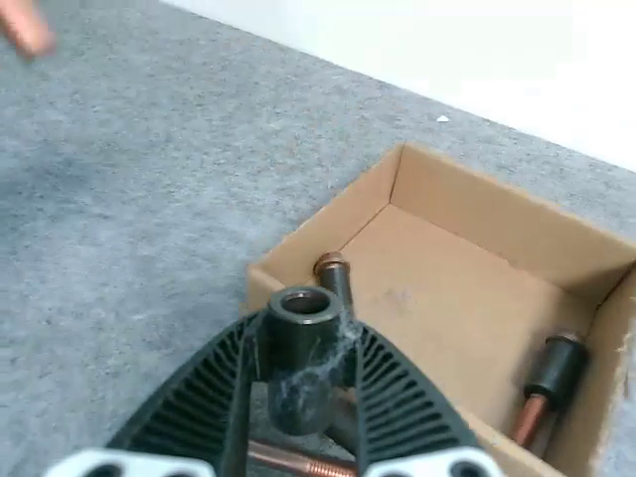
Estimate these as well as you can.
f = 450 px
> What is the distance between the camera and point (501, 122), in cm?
approximately 42.9 cm
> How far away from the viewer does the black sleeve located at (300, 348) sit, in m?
approximately 0.107 m
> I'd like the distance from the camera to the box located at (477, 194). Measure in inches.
approximately 11.1 in
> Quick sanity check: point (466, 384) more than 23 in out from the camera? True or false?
false
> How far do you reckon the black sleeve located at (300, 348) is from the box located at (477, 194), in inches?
approximately 8.2 in
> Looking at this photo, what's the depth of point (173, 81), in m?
approximately 0.435 m
